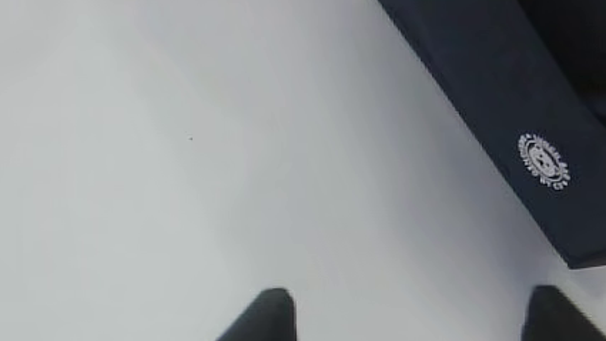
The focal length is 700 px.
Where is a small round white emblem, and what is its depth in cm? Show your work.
Pixel: (543, 159)
Edges: (519, 137), (567, 185)
Apparent size = sqrt((567 - 519)^2 + (185 - 137)^2) = 68 px
Actual size ≈ 3.2 cm
Distance from the camera = focal length * actual size / apparent size = 700 * 3.2 / 68 = 32.9 cm
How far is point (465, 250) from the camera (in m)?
0.40
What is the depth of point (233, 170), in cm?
37.9
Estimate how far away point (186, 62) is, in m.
0.39
